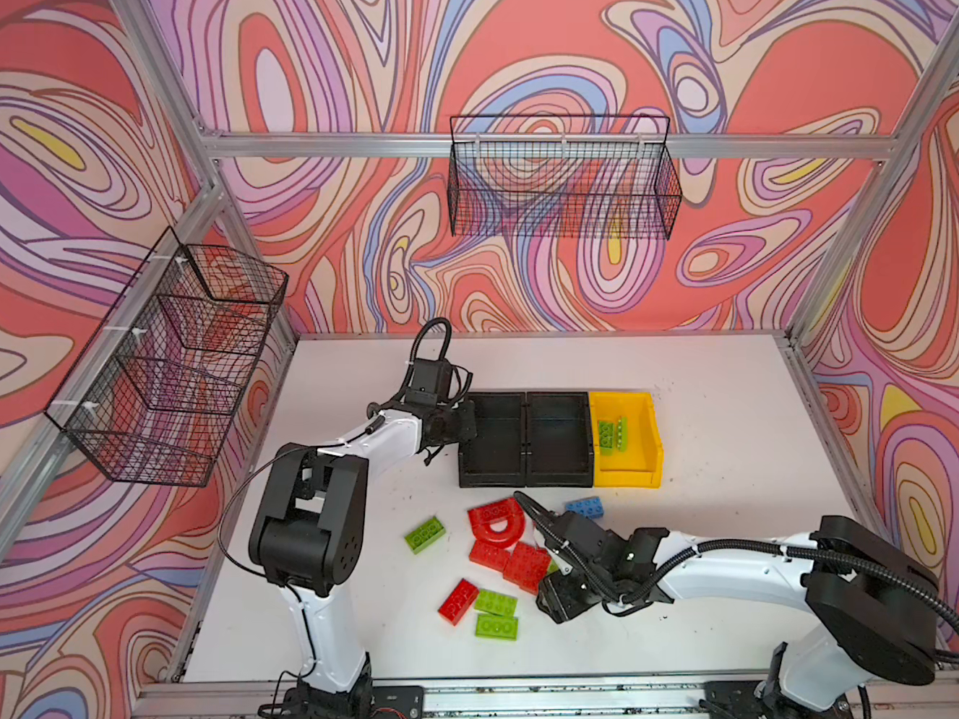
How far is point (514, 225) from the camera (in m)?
1.08
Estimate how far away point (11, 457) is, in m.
0.58
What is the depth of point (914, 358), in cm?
90.4
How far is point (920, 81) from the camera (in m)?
0.87
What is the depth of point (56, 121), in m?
0.65
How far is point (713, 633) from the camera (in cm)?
82.3
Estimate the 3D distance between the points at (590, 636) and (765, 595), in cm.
38.0
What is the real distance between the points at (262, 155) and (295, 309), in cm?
36.0
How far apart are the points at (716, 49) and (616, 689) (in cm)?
100.4
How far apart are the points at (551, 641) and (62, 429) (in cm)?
69.1
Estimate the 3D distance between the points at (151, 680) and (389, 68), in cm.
101.3
